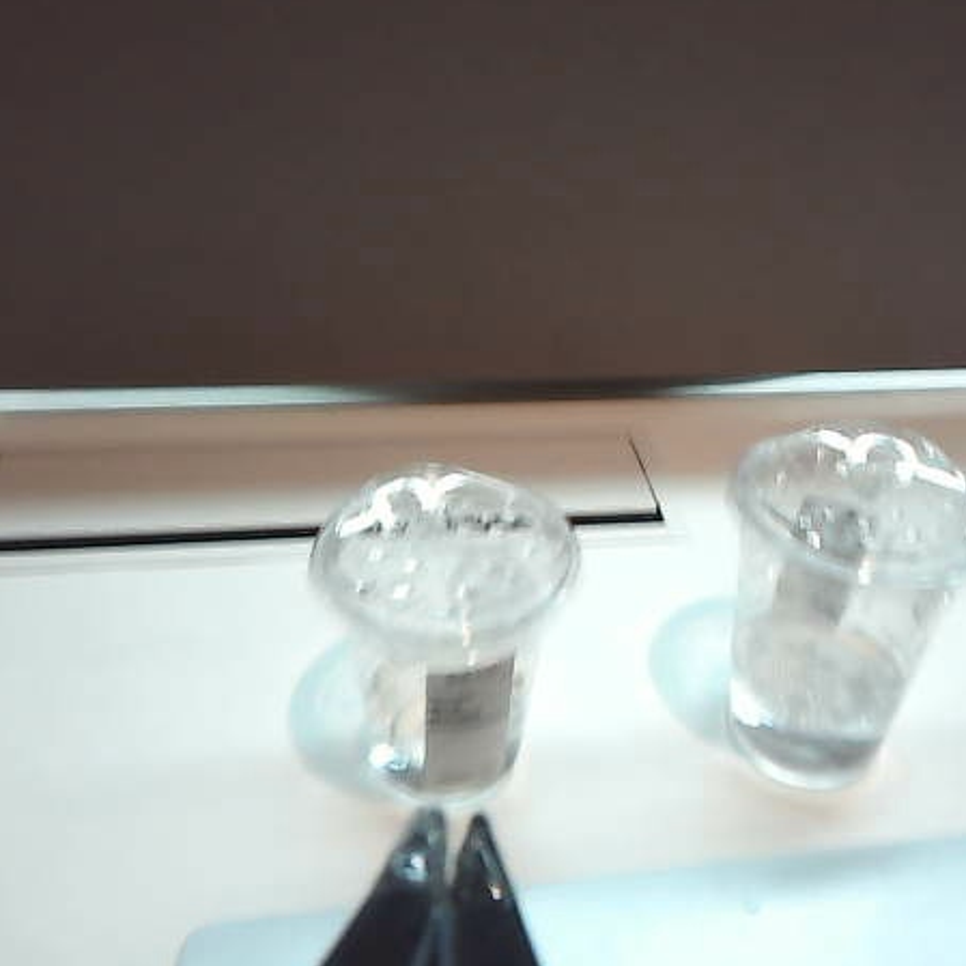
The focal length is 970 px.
(1) Give me the fingertip distance to the laptop.
Solution: 27.2 cm
(2) What's the spacing between the jaw tips and the cup?
Solution: 23.1 cm
